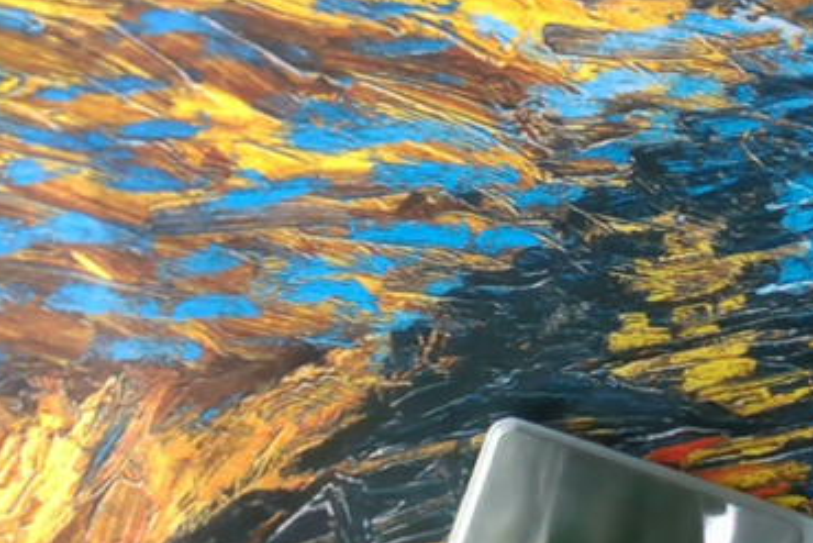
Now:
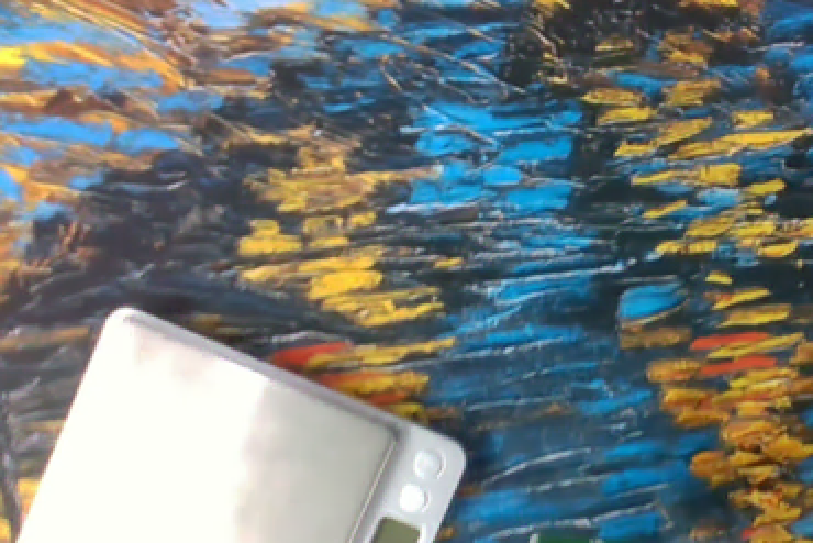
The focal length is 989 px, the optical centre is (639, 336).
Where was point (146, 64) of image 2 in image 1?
[500, 160]
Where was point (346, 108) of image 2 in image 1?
[708, 190]
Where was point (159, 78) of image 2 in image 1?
[515, 172]
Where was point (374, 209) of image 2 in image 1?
[743, 292]
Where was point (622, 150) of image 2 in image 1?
out of view
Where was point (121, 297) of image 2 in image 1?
[490, 406]
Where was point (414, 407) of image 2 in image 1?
[797, 499]
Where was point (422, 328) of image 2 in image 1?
[801, 414]
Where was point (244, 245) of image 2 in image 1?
[614, 340]
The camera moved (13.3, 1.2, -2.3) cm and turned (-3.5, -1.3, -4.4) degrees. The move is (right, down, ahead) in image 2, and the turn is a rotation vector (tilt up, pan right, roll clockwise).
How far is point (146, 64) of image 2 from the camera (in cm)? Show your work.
In image 1: (500, 160)
Lens distortion: small
Corrected for the turn = (500, 160) rotated by (3.5, 1.3, 4.4) degrees = (537, 88)
Disparity in x = 537 - 146 = 391 px
Pixels from centre = 537 - 639 = -102 px
Depth = (focal length × move right - pixels from centre × move ahead) / disparity = (989 × 13.3 - (-102) × (-2.3)) / 391 = (13153.7 - 234.6) / 391 = 12919.1 / 391 = 33.0 cm
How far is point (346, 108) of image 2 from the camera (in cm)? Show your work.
In image 1: (708, 190)
Lens distortion: small
Corrected for the turn = (708, 190) rotated by (3.5, 1.3, 4.4) degrees = (745, 134)
Disparity in x = 745 - 346 = 399 px
Pixels from centre = 745 - 639 = 106 px
Depth = (focal length × move right - pixels from centre × move ahead) / disparity = (989 × 13.3 - 106 × (-2.3)) / 399 = (13153.7 - (-243.8)) / 399 = 13397.5 / 399 = 33.6 cm
